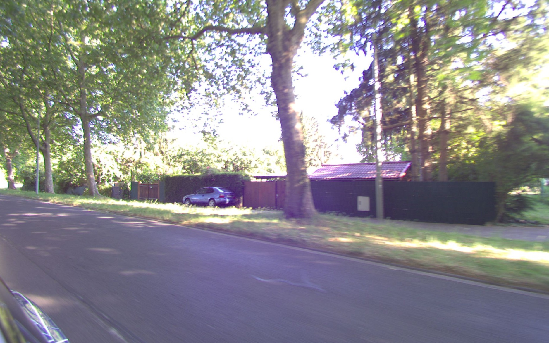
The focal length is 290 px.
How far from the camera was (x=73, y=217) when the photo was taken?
11159 millimetres

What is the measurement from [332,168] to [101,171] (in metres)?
27.6

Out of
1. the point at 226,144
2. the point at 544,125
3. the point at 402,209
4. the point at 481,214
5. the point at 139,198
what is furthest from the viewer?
the point at 139,198

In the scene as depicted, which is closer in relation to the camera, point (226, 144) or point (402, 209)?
point (402, 209)

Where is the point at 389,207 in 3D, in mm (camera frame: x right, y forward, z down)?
(5233, 13340, 1577)

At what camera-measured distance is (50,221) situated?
10.2 metres

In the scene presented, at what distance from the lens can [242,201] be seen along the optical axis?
1991 cm

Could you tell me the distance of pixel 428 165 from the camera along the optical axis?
14089mm

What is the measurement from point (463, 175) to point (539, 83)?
17.6ft

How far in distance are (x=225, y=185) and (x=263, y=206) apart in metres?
3.80

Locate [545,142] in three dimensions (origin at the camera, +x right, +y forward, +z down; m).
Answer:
(10.52, 11.50, -1.11)

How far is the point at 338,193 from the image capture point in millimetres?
15078

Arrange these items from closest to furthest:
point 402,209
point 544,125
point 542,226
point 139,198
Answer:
point 544,125 → point 542,226 → point 402,209 → point 139,198

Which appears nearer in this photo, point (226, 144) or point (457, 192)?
point (457, 192)

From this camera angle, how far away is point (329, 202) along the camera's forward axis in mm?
15302

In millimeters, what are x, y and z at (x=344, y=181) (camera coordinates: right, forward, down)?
(4213, 17749, 597)

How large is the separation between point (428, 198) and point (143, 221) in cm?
1125

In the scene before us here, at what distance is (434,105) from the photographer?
594 inches

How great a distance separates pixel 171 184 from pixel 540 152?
76.8 feet

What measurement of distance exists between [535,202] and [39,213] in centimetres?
2004

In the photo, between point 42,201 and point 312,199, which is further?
point 42,201

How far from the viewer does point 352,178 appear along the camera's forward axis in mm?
17356

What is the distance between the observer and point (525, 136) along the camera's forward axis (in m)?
9.40
